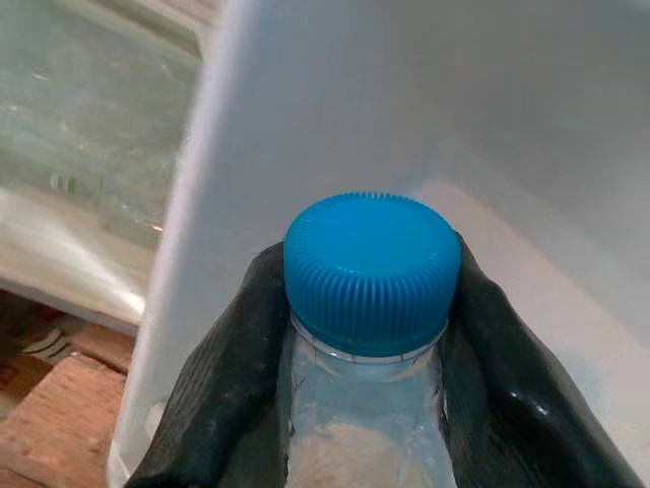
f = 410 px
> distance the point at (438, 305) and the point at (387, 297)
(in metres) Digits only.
0.010
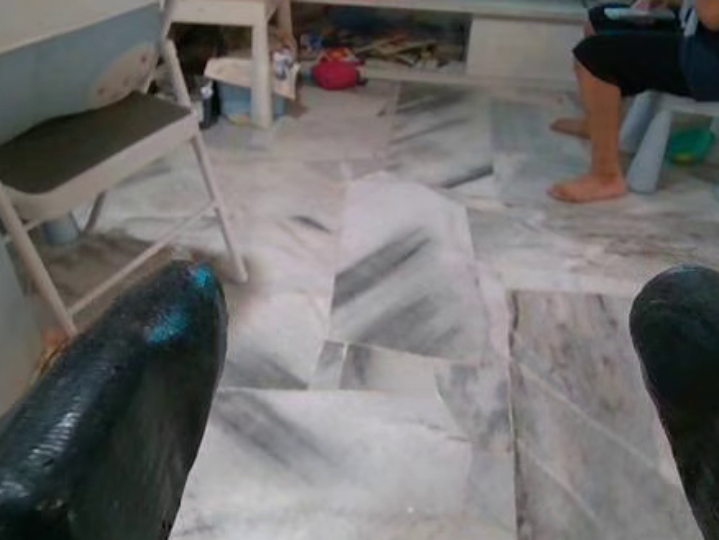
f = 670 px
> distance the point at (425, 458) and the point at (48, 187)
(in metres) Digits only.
0.694
